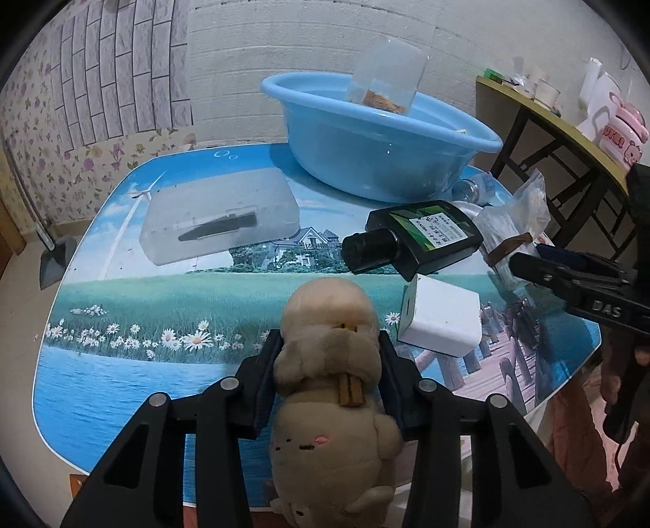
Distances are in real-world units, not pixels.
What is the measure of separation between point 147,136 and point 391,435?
959 millimetres

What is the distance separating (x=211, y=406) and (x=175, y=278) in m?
0.11

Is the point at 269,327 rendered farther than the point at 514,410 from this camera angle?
Yes

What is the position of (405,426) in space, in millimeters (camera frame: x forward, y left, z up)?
(63, -24, -48)

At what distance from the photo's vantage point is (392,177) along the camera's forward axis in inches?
7.30

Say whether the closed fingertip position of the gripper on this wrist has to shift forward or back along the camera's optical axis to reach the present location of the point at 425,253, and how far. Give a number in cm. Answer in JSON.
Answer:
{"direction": "forward", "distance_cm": 2.5}

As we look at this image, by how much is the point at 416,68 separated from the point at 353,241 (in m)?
0.13

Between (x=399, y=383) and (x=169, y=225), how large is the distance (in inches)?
6.17

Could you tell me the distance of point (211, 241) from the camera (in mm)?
155

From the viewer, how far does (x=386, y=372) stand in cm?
8.8

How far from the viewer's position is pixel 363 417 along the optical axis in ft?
0.23

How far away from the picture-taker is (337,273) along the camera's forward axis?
0.17 metres

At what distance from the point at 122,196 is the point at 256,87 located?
0.56m

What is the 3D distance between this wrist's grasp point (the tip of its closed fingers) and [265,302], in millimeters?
42

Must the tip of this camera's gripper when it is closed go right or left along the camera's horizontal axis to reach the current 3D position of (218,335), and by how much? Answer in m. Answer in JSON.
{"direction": "left", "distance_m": 0.060}

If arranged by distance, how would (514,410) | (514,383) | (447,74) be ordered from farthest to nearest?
(447,74), (514,383), (514,410)

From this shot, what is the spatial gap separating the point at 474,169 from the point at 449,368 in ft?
1.25

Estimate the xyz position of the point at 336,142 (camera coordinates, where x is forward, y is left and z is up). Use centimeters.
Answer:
(17.2, -0.8, 9.8)

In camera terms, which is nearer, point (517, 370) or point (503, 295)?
point (517, 370)

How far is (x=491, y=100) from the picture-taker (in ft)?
1.86

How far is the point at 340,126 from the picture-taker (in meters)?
0.15

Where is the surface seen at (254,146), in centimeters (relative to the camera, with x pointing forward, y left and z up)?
(28.3, 9.3, 16.1)

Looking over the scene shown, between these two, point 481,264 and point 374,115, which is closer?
point 374,115

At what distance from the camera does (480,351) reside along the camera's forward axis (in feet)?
0.45

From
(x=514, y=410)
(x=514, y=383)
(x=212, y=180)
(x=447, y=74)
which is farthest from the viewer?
(x=447, y=74)

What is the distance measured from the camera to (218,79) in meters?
0.51

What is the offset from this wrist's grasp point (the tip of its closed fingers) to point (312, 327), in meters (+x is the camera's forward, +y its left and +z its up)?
(-0.033, 0.005, 0.013)
